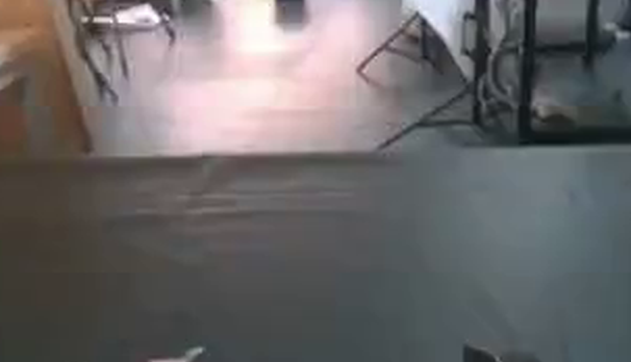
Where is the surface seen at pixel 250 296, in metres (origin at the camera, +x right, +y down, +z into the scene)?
(-0.041, 0.073, 0.430)

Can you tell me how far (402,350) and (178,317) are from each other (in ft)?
0.46

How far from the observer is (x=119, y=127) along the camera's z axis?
3.18 meters

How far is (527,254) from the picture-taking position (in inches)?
17.47

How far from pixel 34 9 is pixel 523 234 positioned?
1.12 meters

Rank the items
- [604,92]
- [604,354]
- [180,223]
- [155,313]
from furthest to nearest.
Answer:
[604,92] > [180,223] > [155,313] > [604,354]

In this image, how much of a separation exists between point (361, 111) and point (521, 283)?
8.994ft

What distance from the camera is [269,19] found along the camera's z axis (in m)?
4.89

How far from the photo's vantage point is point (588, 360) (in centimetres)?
35.0

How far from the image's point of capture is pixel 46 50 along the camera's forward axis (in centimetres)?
120.5

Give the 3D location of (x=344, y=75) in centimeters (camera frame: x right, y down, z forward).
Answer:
(15.3, -55.3, 361.8)

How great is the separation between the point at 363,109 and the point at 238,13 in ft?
7.82

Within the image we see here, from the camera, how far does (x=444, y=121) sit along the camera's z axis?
2.82 m

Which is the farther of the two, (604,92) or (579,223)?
(604,92)

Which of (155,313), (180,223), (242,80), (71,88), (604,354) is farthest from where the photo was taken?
(242,80)

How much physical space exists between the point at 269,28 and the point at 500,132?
7.832 ft

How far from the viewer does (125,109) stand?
3.42 metres

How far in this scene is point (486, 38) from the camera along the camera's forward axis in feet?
7.92

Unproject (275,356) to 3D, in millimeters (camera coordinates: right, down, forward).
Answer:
(-22, 98, 375)

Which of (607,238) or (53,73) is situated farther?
(53,73)

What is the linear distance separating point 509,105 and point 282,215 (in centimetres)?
228.7

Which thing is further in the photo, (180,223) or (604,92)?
(604,92)

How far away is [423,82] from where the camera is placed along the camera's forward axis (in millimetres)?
3421
